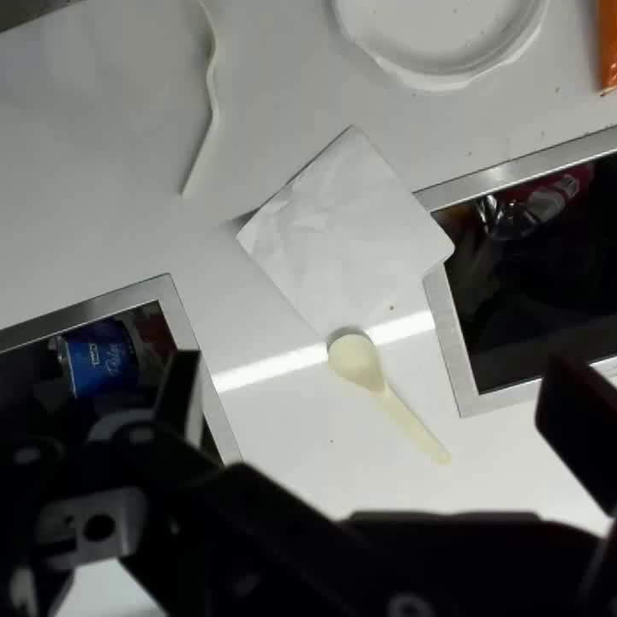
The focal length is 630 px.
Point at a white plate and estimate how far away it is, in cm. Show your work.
Pixel: (438, 41)
Edges: (357, 45), (529, 45)
Span in pixels = 529 - 357 = 172 px
Actual span: about 11.3 cm
Distance from the camera = focal length * actual span / span in pixels = 630 * 11.3 / 172 = 41.4 cm
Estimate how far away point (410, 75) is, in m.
0.42
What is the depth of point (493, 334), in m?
0.81
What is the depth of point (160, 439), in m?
0.12
